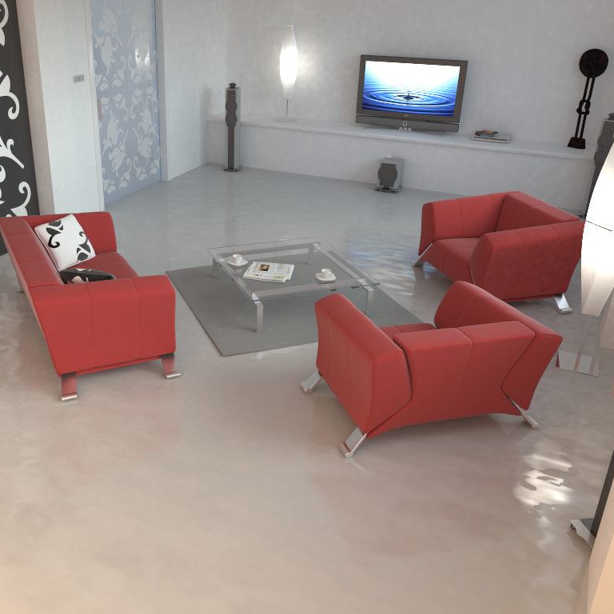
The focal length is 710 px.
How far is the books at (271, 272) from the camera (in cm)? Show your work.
Edges: (245, 271), (291, 274)
Physical span ~ 38.1 cm
Apparent span = sqrt((291 - 245)**2 + (274 - 271)**2) = 46 px
Depth = focal length * physical span / apparent span = 710 * 38.1 / 46 = 588.1 cm
